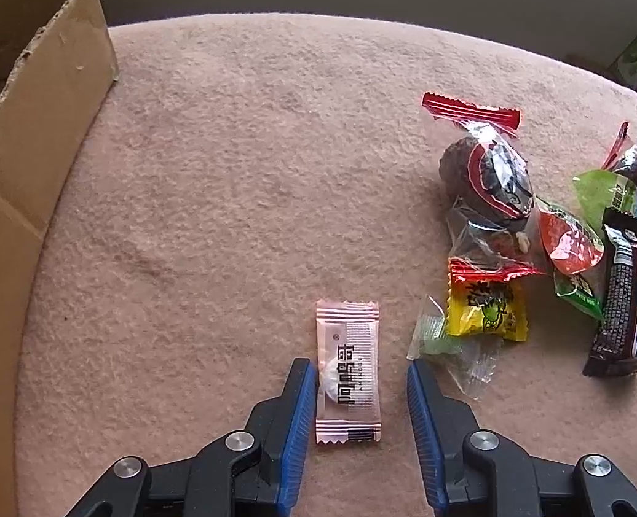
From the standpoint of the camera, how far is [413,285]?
0.138 meters

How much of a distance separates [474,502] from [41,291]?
0.160 m

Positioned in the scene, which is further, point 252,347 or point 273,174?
point 273,174

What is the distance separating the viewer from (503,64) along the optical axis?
0.632ft

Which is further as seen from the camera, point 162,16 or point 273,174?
point 162,16

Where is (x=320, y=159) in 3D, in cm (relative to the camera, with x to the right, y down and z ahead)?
(0.0, -4.1, 15.3)

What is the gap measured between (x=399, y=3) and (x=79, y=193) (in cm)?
65.0

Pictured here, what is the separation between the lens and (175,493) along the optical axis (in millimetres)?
63

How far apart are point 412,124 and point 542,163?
73 mm

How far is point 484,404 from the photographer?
12.5cm

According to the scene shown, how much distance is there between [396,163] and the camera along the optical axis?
0.156m

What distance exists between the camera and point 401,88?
0.565 feet

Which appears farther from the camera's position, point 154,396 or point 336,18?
point 336,18

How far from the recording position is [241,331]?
127mm

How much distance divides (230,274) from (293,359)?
3.8 centimetres

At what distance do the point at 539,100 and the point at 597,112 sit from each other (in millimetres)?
57

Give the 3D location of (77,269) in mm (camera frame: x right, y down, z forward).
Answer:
(-96, 3, 128)

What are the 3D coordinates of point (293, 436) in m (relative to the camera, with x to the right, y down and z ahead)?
(-0.007, 0.041, 0.081)

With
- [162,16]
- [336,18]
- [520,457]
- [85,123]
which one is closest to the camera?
[520,457]

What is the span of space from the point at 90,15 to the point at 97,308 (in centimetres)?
12.2

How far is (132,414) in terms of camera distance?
113 mm

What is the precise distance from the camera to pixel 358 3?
0.562m

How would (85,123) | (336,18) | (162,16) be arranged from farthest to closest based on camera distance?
(162,16)
(336,18)
(85,123)
